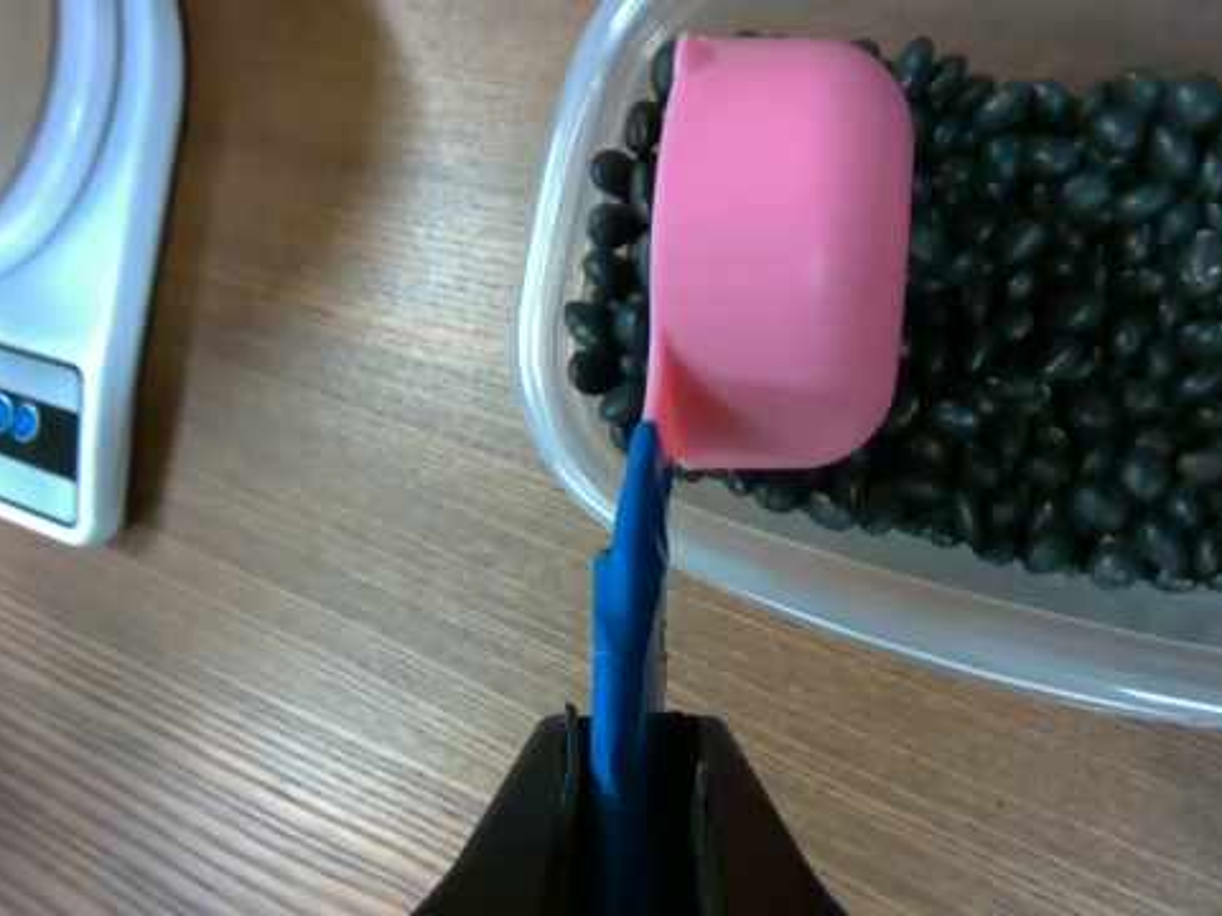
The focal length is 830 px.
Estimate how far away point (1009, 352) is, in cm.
16.0
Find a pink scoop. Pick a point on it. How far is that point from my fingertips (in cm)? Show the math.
Where the fingertips would meet: at (636, 759), depth ≈ 9.5 cm
Pink scoop: at (785, 148), depth ≈ 12.4 cm
Forward = object depth − fingertip depth = 12.4 − 9.5 = 2.9 cm
Right of the fingertips ≈ 2.2 cm
Down from the fingertips ≈ -8.1 cm
Straight-line distance = √(forward² + right² + down²) = √(2.9² + 2.2² + (-8.1)²) = 8.9 cm
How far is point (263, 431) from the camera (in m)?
0.266
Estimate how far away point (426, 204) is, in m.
0.243
